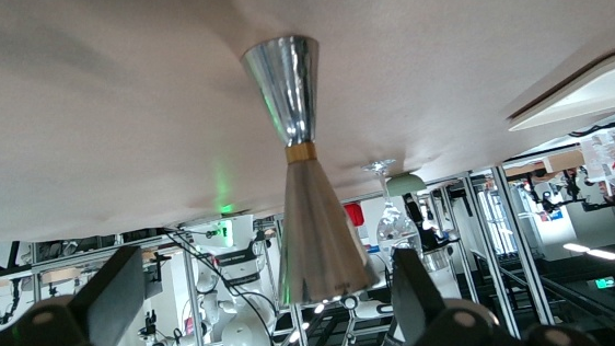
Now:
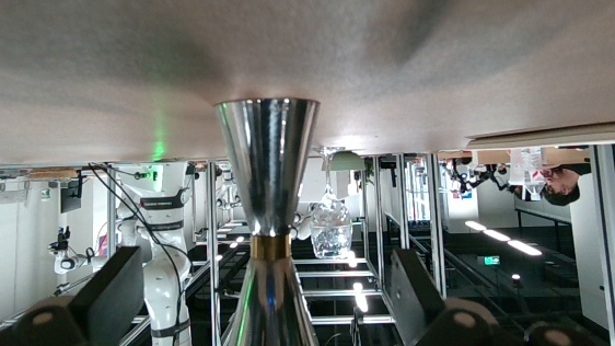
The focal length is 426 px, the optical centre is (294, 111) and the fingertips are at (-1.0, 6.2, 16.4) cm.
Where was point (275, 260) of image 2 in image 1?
[305, 164]
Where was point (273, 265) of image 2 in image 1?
[304, 168]
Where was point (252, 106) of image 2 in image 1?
[268, 48]
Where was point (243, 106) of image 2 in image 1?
[261, 49]
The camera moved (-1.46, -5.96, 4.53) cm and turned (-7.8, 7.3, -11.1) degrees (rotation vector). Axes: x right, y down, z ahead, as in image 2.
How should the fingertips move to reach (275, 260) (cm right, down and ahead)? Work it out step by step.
Match in image 1: (305, 164)
Lens distortion: small
Corrected for the turn = (305, 164) rotated by (7.8, -7.3, 11.1) degrees = (246, 102)
Shift in y = 102 - 260 = -158 px
Pixels from centre = 102 - 111 = -9 px
Depth = (focal length * move down - pixels from centre * move ahead) / shift = (426 * (-5.96) - (-9) * 4.53) / (-158) = (-2538.96 - (-40.77)) / (-158) = -2498.19 / (-158) = 15.8 cm
Right of the camera = (x - centre x) * depth / focal length = (275 - 294) * 15.8 / 426 = -0.7 cm
Down from the camera = (y - centre y) * depth / focal length = (260 - 111) * 15.8 / 426 = 5.5 cm
From the fingertips = (right, down, depth) - fingertips = (-0.7, 5.5, 15.8) - (-1.0, 6.2, 16.4) = (0.3, -0.7, -0.6) cm
Between the fingers? yes
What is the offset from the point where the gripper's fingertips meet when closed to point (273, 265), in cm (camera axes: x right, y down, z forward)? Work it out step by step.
Match in image 1: (304, 168)
Lens distortion: small
Corrected for the turn = (304, 168) rotated by (7.8, -7.3, 11.1) degrees = (244, 106)
Shift in y = 106 - 265 = -159 px
Pixels from centre = 106 - 111 = -5 px
Depth = (focal length * move down - pixels from centre * move ahead) / shift = (426 * (-5.96) - (-5) * 4.53) / (-159) = (-2538.96 - (-22.65)) / (-159) = -2516.31 / (-159) = 15.8 cm
Right of the camera = (x - centre x) * depth / focal length = (273 - 294) * 15.8 / 426 = -0.8 cm
Down from the camera = (y - centre y) * depth / focal length = (265 - 111) * 15.8 / 426 = 5.7 cm
From the fingertips = (right, down, depth) - fingertips = (-0.8, 5.7, 15.8) - (-1.0, 6.2, 16.4) = (0.2, -0.5, -0.6) cm
Between the fingers? yes
